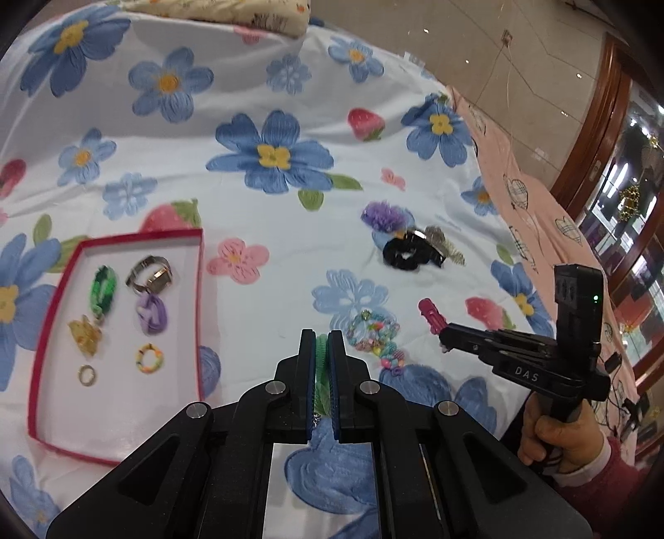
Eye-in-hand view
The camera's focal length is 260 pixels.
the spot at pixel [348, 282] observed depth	34.5 centimetres
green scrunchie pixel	[101, 291]
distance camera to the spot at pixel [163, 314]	24.5 centimetres
